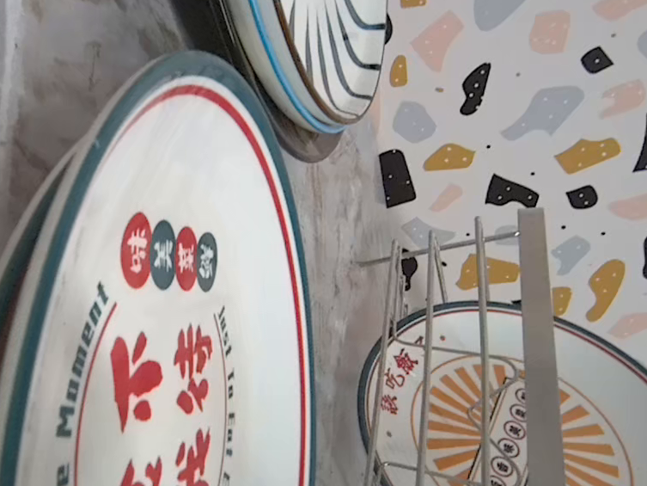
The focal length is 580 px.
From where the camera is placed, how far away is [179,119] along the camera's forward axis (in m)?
0.16

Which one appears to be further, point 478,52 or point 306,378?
point 478,52

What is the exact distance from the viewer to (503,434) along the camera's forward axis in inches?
15.67

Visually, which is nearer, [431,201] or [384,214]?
[384,214]

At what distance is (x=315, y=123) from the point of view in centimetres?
26.0

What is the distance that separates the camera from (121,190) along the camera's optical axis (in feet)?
0.45

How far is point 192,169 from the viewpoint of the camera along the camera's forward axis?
6.69 inches

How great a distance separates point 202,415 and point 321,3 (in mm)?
196

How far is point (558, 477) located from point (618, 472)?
107mm

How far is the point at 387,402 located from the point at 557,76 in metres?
0.31

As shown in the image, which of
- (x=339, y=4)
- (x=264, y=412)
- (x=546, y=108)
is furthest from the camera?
(x=546, y=108)

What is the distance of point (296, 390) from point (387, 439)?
0.15 metres

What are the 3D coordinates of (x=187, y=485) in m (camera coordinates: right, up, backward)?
(-0.041, -0.070, -0.175)

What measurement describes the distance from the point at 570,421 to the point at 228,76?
326 mm

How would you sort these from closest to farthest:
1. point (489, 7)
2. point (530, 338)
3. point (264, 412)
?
point (264, 412)
point (530, 338)
point (489, 7)

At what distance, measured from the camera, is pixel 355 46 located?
1.119 feet

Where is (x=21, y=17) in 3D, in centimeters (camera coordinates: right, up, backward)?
(-7.4, 5.4, -13.0)

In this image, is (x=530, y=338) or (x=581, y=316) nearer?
(x=530, y=338)

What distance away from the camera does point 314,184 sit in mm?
375

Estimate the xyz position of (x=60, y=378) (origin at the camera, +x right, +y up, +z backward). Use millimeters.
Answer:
(-56, -28, -115)

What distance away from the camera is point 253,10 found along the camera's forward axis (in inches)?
7.90

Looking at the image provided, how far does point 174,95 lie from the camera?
14.9 cm

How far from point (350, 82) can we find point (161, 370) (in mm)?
205
